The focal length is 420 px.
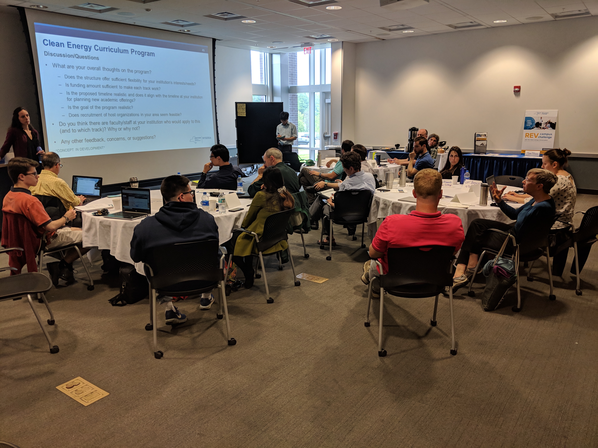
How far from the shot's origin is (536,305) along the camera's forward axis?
366cm

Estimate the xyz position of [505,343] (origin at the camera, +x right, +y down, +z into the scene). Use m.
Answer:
(1.49, 0.86, 3.04)

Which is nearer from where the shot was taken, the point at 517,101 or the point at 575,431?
the point at 575,431

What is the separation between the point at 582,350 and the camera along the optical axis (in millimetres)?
2936

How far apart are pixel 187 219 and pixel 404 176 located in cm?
318

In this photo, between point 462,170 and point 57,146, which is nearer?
point 462,170

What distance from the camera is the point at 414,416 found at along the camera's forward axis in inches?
89.7

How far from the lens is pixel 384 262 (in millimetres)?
2904

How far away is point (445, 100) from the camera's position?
32.1ft

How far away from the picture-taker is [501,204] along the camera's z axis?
3682 millimetres

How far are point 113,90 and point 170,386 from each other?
6.87 metres

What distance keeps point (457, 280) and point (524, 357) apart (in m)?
1.11

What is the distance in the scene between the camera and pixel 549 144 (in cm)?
862

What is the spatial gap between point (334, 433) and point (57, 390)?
5.57 ft

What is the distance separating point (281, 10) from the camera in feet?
22.7

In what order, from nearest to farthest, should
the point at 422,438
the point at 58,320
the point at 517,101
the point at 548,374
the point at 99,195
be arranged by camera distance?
the point at 422,438 → the point at 548,374 → the point at 58,320 → the point at 99,195 → the point at 517,101

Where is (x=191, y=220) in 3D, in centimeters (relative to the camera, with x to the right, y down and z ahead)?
(-74, -3, 291)

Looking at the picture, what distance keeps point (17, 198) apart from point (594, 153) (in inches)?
377

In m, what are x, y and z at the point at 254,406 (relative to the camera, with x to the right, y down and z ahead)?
(-0.25, 1.03, 2.38)

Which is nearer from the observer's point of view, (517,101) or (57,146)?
(57,146)

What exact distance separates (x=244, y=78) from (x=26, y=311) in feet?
30.0

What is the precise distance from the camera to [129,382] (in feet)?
8.60

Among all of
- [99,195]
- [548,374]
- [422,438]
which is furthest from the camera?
[99,195]
